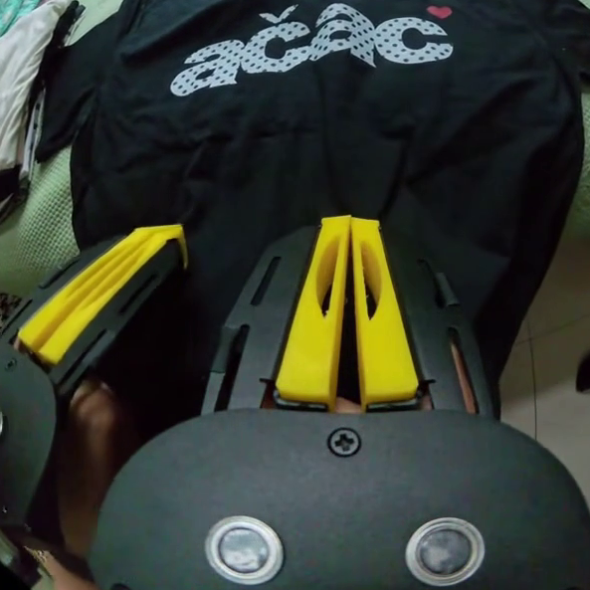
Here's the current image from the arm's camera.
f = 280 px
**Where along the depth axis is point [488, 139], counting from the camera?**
Looks like 15.4 cm.

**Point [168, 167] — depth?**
Maybe 21.6 cm.

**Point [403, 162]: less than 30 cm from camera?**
yep

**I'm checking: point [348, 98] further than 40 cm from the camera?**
nope

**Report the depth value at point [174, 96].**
21.3 cm, roughly.

